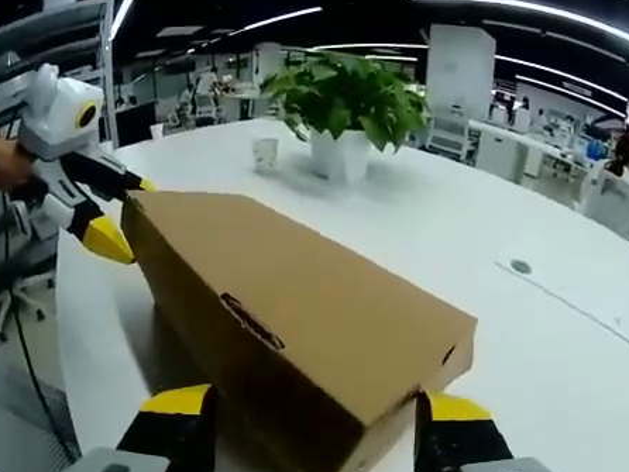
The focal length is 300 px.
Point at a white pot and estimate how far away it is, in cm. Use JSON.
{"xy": [340, 159], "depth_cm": 65.6}
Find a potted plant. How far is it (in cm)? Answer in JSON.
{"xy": [351, 103], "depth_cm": 55.4}
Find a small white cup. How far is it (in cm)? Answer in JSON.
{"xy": [264, 145], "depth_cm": 70.7}
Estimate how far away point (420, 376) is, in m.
0.099
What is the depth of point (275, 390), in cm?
9.4
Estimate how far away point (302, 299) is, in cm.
13.0
